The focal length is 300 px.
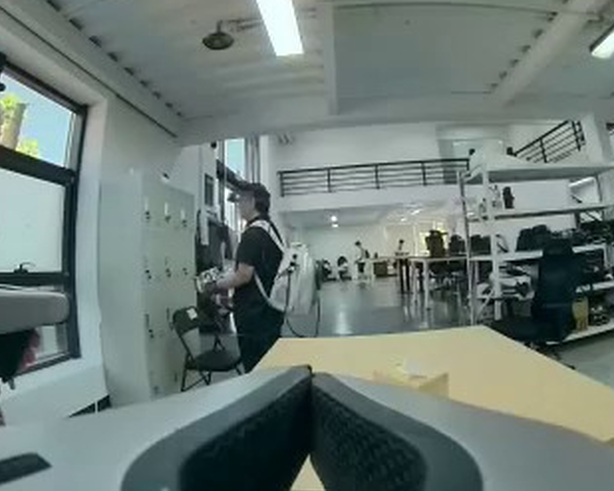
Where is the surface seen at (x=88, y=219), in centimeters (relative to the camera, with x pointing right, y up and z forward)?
(-172.7, 18.5, 209.2)

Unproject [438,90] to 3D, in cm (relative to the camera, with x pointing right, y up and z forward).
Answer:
(139.9, 165.4, 281.3)

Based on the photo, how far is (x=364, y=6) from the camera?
5.561 feet

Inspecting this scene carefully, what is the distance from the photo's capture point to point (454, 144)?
16.619ft

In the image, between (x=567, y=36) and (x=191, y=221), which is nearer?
(x=567, y=36)

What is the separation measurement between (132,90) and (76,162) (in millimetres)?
818

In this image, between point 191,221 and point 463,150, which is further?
point 463,150

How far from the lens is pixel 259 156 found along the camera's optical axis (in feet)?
16.336

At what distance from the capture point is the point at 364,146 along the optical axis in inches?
198.36

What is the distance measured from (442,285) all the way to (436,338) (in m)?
3.764

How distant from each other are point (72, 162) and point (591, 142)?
5521mm

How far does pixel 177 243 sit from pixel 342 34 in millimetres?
2190

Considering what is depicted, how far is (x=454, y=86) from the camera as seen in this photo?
2.705 metres

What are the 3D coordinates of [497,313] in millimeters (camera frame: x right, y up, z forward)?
(1650, -607, 2322)

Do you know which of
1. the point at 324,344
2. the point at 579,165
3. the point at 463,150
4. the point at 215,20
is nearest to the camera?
the point at 324,344

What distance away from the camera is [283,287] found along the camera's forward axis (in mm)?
1718

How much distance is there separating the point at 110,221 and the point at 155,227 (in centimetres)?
35.5

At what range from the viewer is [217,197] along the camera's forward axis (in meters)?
4.068

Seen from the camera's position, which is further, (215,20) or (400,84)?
(400,84)

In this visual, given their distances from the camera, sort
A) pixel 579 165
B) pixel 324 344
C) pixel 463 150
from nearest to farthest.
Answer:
pixel 324 344
pixel 579 165
pixel 463 150

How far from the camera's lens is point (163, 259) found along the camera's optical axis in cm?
231.8

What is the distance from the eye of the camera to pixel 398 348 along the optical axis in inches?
46.09

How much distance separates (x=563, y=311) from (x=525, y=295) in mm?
607
